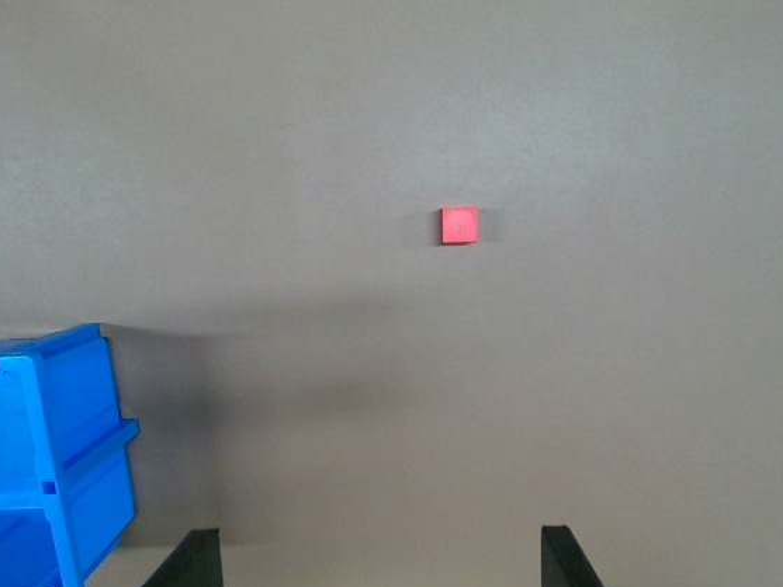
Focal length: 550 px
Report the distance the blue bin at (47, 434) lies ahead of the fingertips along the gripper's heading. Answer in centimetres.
30.9cm in the pointing direction.
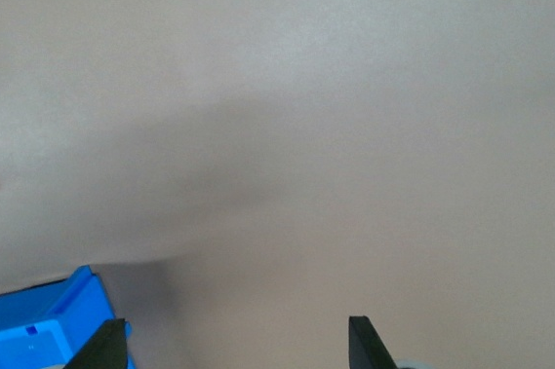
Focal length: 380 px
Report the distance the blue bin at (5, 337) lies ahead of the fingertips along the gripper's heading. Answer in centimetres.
28.1cm in the pointing direction.
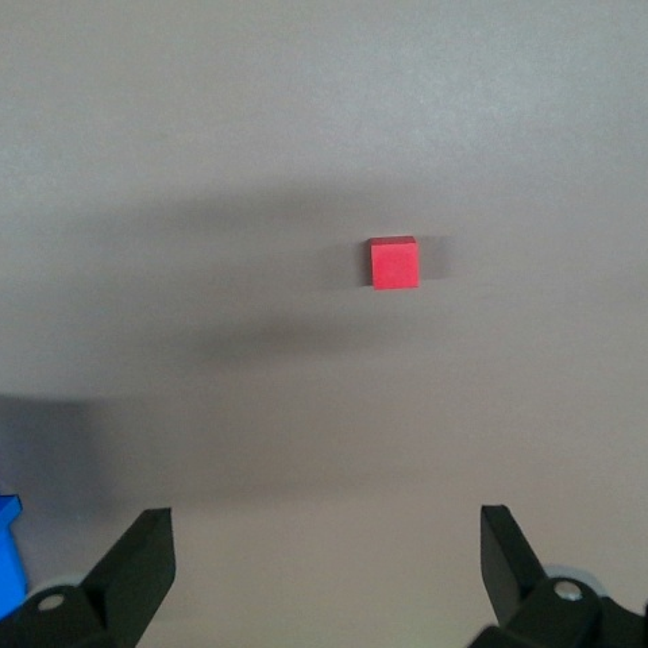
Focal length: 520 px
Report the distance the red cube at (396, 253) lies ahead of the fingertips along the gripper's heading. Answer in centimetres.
24.9cm in the pointing direction.
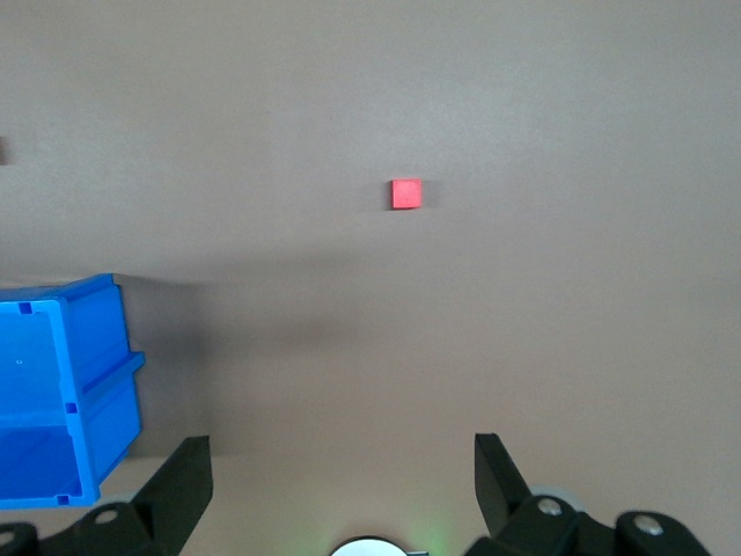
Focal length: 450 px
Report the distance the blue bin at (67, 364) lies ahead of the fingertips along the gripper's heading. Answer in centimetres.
31.2cm in the pointing direction.
